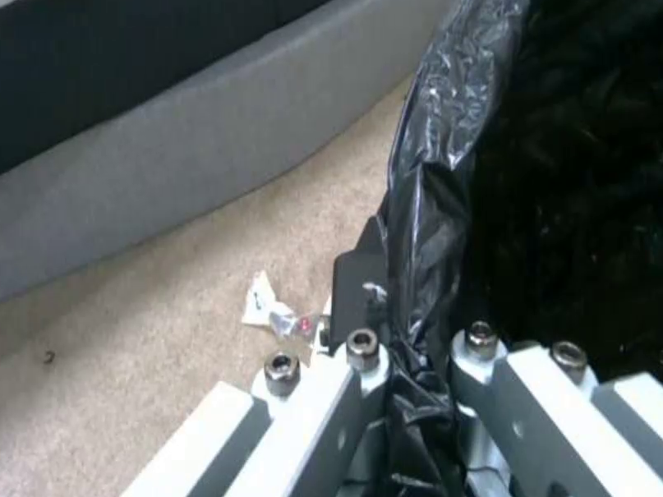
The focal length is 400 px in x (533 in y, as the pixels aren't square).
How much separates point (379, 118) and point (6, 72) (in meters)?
0.567

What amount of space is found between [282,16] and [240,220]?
9.72 inches

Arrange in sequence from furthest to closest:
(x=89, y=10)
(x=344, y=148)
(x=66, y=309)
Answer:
(x=344, y=148) → (x=66, y=309) → (x=89, y=10)

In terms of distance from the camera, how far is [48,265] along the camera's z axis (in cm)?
58.7

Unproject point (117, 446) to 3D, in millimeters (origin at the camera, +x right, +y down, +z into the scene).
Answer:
(-252, 175, 477)

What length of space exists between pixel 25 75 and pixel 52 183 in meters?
0.117

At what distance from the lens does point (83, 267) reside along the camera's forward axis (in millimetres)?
619

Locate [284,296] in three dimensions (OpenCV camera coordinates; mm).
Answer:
(-67, 50, 572)

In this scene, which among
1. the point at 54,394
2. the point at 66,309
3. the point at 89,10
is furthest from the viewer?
the point at 66,309

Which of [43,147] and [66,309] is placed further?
[66,309]

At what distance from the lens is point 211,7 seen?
522mm

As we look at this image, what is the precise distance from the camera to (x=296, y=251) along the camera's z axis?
24.01 inches

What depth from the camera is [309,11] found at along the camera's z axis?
62.5 centimetres

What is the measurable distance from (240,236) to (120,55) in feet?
0.821

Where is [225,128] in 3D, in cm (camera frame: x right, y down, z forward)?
(-15.9, -13.4, 59.5)

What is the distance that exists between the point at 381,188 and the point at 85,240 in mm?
461

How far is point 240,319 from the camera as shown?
21.87 inches

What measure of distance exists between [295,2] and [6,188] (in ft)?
1.402

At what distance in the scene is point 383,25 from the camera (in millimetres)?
715

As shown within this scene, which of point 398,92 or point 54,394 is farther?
point 398,92

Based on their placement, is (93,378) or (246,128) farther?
(246,128)

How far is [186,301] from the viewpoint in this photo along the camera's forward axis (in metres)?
0.577

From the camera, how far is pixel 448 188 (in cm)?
10.9
